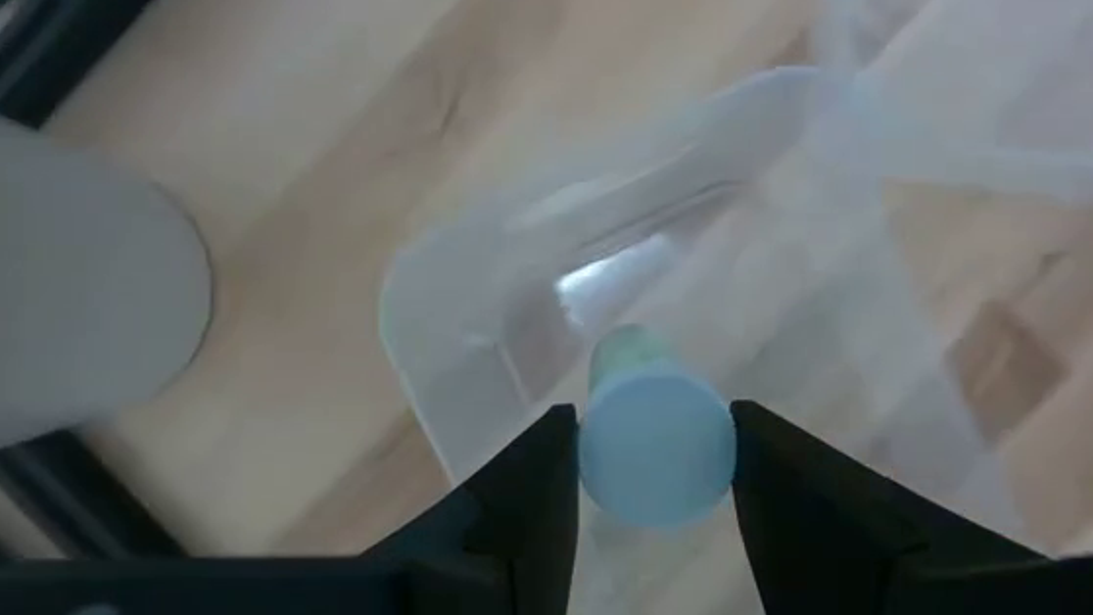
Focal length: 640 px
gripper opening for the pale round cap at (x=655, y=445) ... 0.02 m.
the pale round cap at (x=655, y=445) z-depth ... 0.09 m.
